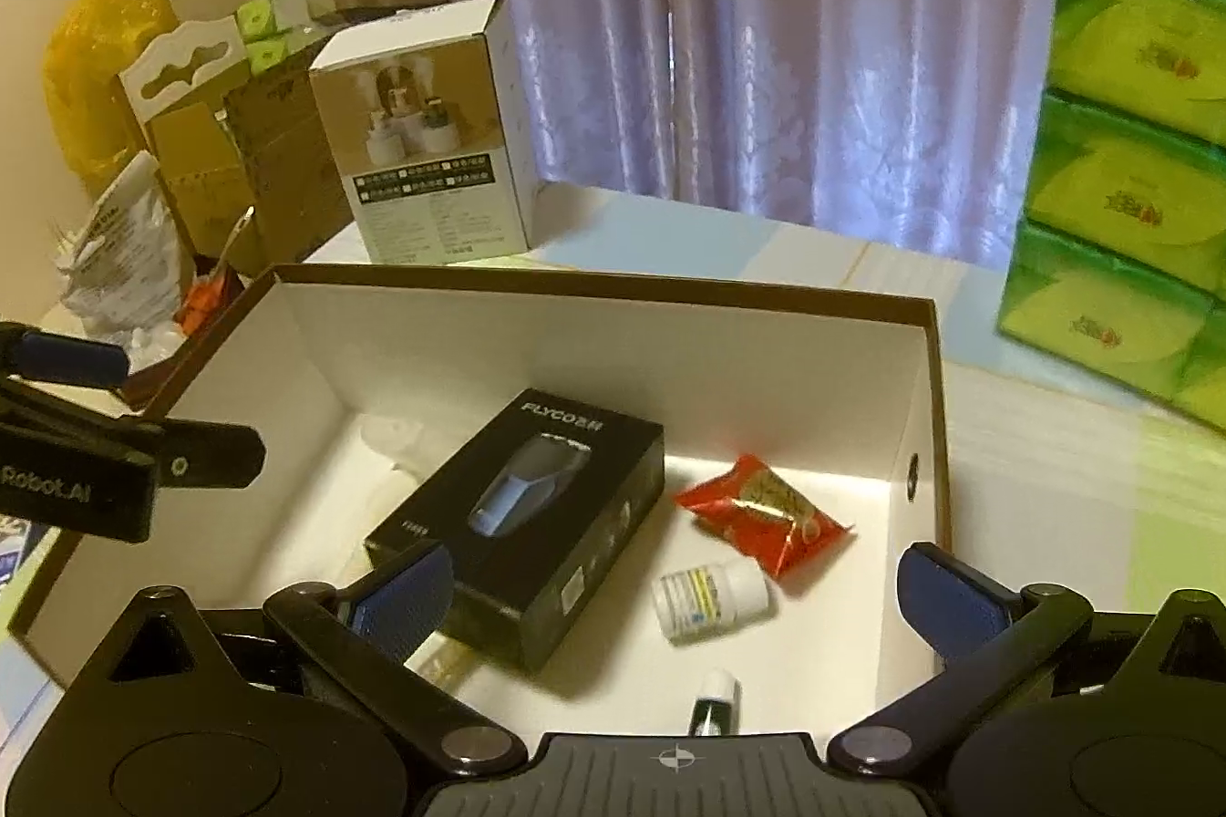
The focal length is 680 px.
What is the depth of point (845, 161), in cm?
133.8
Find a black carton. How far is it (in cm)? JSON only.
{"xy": [548, 491], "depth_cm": 28.0}
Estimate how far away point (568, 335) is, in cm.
31.3
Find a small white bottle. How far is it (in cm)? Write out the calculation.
Pixel: (710, 598)
Edges: (656, 612), (766, 584)
Span in pixels = sqrt((766 - 656)**2 + (612 - 584)**2) = 114 px
Real span ~ 4.8 cm
Depth = focal length * real span / span in pixels = 680 * 4.8 / 114 = 28.6 cm
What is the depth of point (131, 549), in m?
0.238
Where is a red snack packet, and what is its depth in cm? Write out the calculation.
Pixel: (750, 503)
Edges: (734, 546), (785, 482)
Span in pixels = sqrt((785 - 734)**2 + (546 - 482)**2) = 82 px
Real span ~ 3.8 cm
Depth = focal length * real span / span in pixels = 680 * 3.8 / 82 = 31.5 cm
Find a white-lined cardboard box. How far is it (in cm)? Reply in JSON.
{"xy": [826, 384], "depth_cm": 29.8}
